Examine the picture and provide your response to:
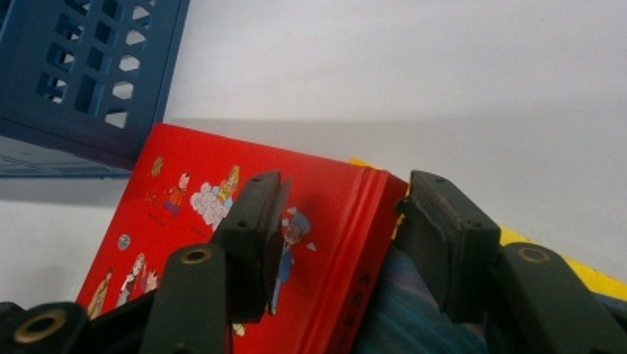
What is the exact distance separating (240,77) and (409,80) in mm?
102

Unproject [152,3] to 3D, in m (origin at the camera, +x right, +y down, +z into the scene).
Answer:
(-0.108, -0.117, 0.227)

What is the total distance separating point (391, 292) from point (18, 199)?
1.096ft

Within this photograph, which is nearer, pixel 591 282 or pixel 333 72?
pixel 591 282

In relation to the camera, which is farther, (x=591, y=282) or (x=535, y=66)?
(x=535, y=66)

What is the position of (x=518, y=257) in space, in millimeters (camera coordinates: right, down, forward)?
(39, 16, 65)

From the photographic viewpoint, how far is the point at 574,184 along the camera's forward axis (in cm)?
12.0

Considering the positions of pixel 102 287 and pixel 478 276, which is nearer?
pixel 478 276

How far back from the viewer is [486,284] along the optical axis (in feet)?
0.226

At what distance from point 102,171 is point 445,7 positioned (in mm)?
221

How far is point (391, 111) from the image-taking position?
0.516 feet

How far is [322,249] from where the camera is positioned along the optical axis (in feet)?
0.328

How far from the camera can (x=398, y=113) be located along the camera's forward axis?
0.510ft

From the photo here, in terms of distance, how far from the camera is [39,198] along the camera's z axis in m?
0.276

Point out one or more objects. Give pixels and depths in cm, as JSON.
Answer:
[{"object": "red book", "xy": [195, 221], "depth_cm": 14.8}]

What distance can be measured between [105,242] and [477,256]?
0.209m

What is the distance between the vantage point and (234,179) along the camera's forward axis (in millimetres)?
140

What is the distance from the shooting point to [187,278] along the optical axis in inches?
2.41
